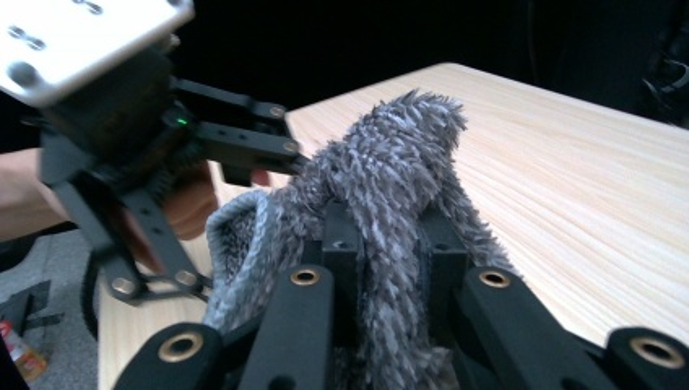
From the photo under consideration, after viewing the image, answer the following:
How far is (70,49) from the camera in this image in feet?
0.394

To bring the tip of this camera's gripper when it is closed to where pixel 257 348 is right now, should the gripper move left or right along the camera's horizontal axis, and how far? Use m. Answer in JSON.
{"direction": "left", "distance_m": 0.022}

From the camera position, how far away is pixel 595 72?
134.7 centimetres

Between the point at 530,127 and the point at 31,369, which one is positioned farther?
the point at 31,369

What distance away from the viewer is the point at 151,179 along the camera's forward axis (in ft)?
0.540

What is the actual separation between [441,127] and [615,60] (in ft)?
5.403

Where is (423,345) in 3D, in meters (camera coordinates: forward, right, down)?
(0.076, 0.017, 0.032)

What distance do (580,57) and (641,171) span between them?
1.253 m

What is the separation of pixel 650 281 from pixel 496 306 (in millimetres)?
268

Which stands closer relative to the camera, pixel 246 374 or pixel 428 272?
pixel 246 374

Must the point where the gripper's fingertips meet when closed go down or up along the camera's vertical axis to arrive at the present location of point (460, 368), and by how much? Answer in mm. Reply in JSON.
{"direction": "down", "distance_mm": 27}

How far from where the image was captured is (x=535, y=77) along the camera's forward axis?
1.387 metres

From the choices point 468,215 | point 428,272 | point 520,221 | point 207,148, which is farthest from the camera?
point 520,221

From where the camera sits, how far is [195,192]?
0.206 m

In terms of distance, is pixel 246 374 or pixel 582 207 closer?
pixel 246 374

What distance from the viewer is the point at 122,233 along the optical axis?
16.5 centimetres

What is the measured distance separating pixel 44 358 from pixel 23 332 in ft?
0.564

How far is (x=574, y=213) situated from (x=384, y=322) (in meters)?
0.304

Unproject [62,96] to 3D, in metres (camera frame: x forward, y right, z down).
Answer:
(0.119, -0.096, -0.033)

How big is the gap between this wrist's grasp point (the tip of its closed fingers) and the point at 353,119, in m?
0.415

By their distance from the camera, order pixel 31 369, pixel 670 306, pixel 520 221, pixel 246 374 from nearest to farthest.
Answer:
pixel 246 374, pixel 670 306, pixel 520 221, pixel 31 369

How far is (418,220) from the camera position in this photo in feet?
0.279

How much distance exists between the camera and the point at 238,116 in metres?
0.191

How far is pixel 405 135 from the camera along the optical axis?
9.2 centimetres

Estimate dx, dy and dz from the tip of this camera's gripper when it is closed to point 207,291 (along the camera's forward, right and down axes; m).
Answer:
(0.033, -0.065, 0.033)

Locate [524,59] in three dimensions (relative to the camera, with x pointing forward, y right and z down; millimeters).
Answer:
(1348, 691, -520)

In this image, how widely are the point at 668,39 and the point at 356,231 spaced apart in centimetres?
176.2
